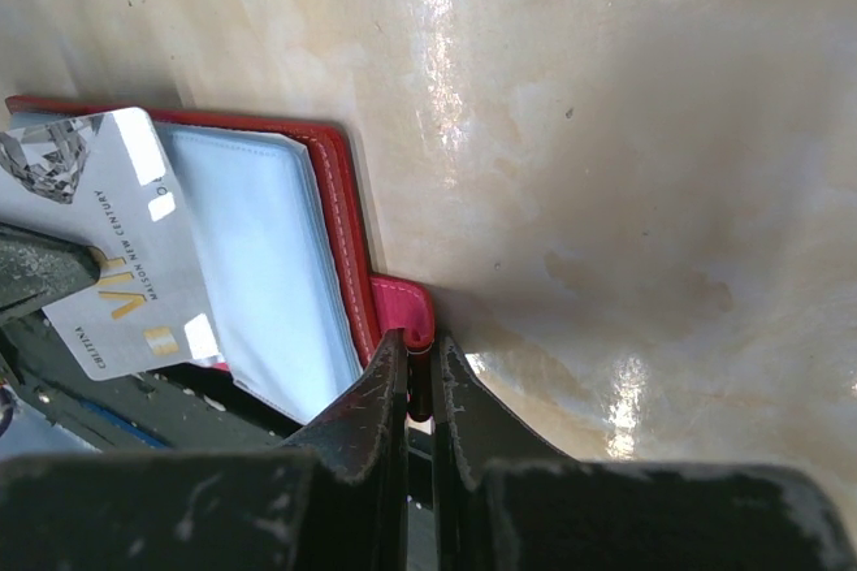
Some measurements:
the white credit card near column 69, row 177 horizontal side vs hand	Left
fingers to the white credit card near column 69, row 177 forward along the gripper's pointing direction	3.5 centimeters
